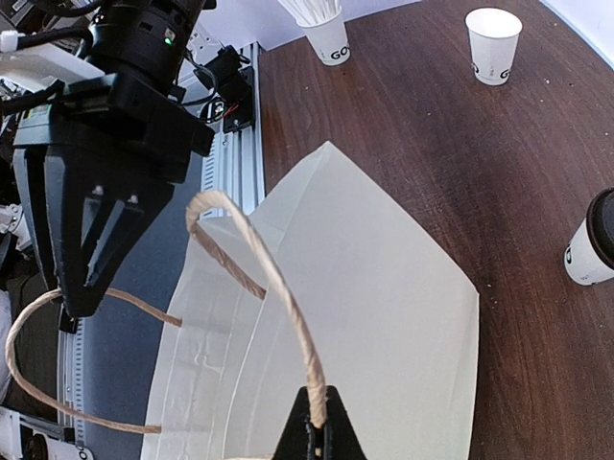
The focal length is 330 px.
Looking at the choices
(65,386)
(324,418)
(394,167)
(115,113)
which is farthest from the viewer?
(65,386)

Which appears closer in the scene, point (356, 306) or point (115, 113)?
point (115, 113)

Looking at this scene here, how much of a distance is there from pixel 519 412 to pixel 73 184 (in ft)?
1.417

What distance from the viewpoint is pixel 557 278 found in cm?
31.6

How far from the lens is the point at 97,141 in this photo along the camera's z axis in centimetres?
10.3

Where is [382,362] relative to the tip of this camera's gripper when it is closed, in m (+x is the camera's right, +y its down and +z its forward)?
(0.035, 0.016, 0.065)

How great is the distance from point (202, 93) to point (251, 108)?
0.588ft

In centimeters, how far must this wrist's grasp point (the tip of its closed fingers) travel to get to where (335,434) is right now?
2.8

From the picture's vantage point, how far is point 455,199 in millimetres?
405

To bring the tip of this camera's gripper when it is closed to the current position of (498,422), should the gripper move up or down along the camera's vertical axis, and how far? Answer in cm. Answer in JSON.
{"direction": "down", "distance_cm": 16.4}

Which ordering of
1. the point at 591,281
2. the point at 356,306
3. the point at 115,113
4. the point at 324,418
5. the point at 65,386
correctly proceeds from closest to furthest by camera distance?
the point at 324,418, the point at 115,113, the point at 356,306, the point at 591,281, the point at 65,386

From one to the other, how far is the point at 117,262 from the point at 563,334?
432 mm

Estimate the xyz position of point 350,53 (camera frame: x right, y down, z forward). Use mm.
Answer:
(80, -357, 598)

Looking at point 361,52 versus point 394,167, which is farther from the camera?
point 361,52

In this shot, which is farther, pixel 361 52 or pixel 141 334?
pixel 361 52

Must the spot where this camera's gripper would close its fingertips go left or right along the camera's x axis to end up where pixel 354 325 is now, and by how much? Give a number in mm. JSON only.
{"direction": "right", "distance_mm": 19}

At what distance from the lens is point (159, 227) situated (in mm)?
574

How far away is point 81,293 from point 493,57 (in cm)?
55.6

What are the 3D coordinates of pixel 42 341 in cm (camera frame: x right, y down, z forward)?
(-67.9, 28.8, 59.1)

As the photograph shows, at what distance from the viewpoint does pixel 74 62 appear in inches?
3.70

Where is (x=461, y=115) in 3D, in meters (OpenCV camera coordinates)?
(0.235, -0.176, 0.453)

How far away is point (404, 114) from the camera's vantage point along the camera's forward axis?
490mm

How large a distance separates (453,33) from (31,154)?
27.40 inches

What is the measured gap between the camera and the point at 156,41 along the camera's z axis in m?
0.123

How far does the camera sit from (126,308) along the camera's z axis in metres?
0.525

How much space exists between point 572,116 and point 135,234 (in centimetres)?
58.4

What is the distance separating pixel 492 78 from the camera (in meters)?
0.440
